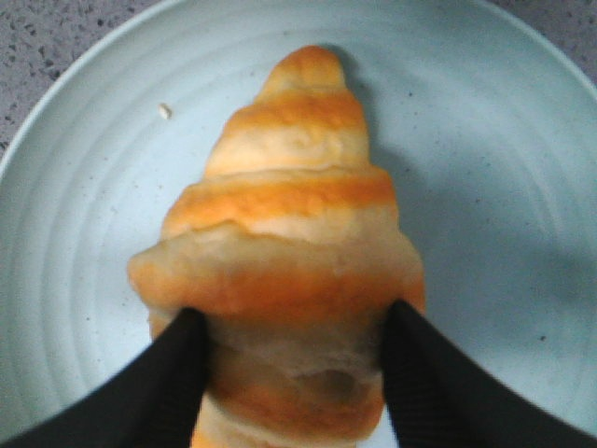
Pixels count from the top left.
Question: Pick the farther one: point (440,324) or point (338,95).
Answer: Point (440,324)

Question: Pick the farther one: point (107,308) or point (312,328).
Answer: Point (107,308)

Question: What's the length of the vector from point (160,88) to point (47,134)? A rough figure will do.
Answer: Around 0.03 m

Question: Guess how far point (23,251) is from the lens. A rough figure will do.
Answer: Around 0.14 m

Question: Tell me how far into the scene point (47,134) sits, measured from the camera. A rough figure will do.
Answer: Around 0.13 m

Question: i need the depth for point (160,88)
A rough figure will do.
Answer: Around 0.14 m

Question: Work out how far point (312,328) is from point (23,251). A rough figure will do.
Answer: Around 0.09 m

